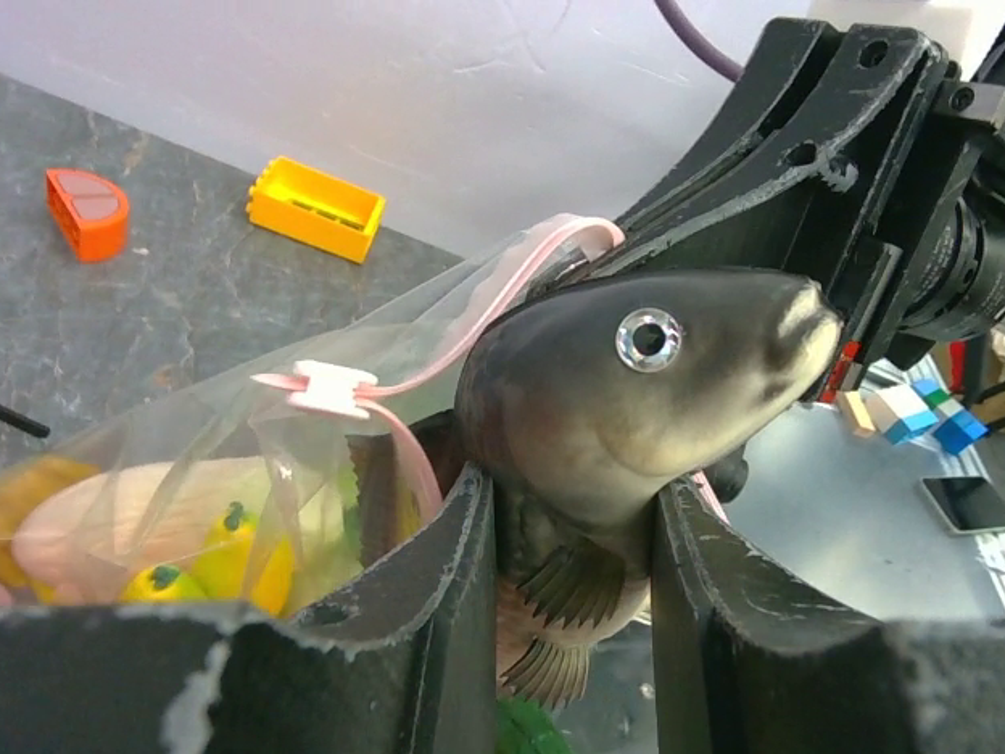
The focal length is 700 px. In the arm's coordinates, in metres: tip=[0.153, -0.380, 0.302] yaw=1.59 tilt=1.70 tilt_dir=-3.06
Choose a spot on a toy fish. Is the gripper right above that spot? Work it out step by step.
Toy fish: pixel (636, 369)
Spot straight below the gripper: (580, 475)
Error right in the image ≈ -0.009 m, after correcting for the viewing angle (in raw pixels, the point is right of the landing spot)
Error up in the image ≈ -0.016 m, after correcting for the viewing angle (in raw pixels, the point is above the landing spot)
Image right, in the arm's axes = (cos(yaw), sin(yaw)) = (cos(1.59), sin(1.59)) = (-0.019, 1.000)
Image up, in the arm's axes = (-sin(yaw), cos(yaw)) = (-1.000, -0.019)
Move = error right · image right + error up · image up = -0.009 · (-0.019, 1.000) + (-0.016) · (-1.000, -0.019) = (0.016, -0.009) m
New position = tip + move = (0.153, -0.380) + (0.016, -0.009) = (0.169, -0.389) m
Distance to move = √(0.016² + (-0.009)²) = 0.018 m
Lined up (within 0.02 m)? 0.018 < 0.02, so yes
